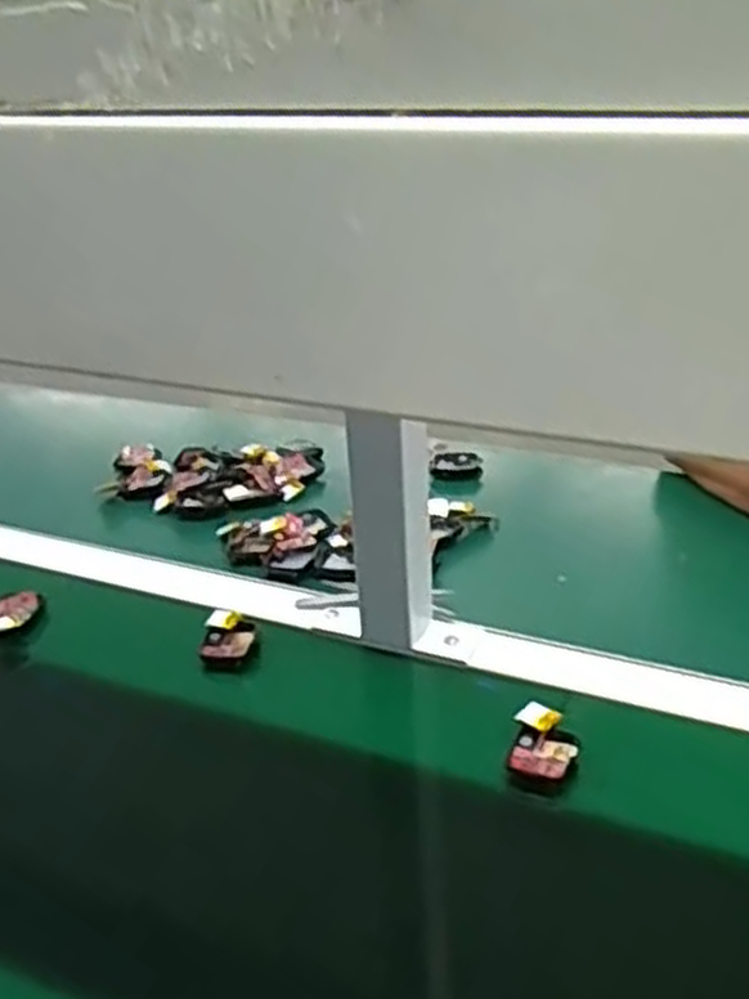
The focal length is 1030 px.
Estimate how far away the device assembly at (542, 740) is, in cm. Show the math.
Edges: (540, 702), (540, 790)
Actual size ~ 5.2 cm
Size in the image = 790 - 702 = 88 px
Depth = focal length * actual size / size in the image = 1030 * 5.2 / 88 = 60.9 cm
